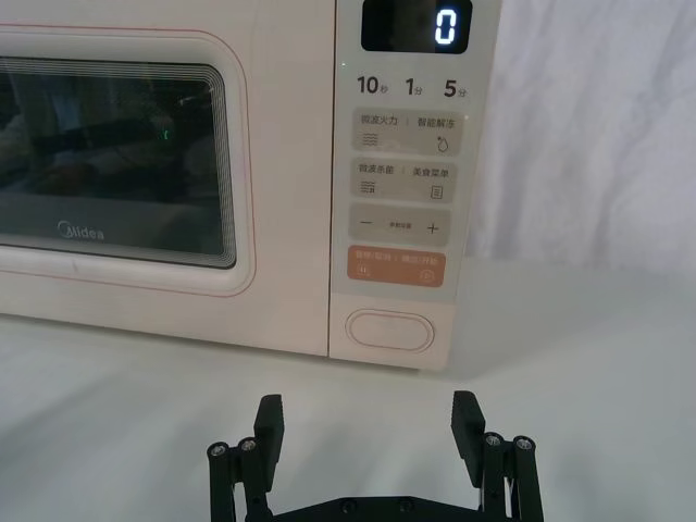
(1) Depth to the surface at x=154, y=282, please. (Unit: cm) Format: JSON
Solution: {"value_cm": 29.6}
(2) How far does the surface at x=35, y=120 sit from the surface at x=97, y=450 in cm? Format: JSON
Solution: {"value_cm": 20.4}
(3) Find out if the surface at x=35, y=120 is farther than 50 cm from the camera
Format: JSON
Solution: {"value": false}
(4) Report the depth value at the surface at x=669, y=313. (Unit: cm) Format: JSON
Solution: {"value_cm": 39.9}
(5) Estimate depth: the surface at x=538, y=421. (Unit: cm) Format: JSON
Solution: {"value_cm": 27.0}
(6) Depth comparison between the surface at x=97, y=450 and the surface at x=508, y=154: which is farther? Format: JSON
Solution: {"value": "surface at x=508, y=154"}
